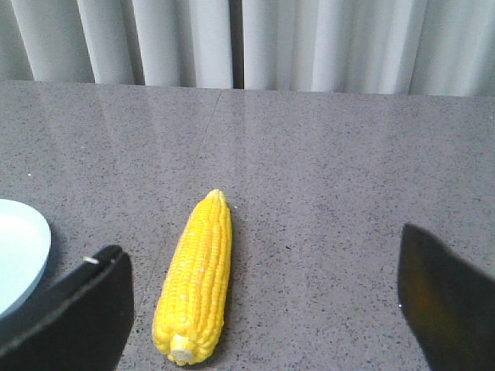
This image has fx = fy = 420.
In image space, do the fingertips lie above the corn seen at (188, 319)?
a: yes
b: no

a

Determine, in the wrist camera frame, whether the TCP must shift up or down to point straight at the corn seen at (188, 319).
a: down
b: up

a

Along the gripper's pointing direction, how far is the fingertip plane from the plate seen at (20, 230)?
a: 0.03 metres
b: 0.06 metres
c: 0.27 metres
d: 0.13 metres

c

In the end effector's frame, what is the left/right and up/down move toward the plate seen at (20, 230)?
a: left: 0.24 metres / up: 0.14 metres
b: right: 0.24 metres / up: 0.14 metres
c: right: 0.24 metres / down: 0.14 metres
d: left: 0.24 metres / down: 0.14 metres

d

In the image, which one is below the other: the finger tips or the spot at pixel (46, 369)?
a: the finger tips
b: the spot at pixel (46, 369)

b

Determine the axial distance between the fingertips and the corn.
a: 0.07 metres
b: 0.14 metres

b

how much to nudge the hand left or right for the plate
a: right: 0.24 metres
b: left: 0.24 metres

b

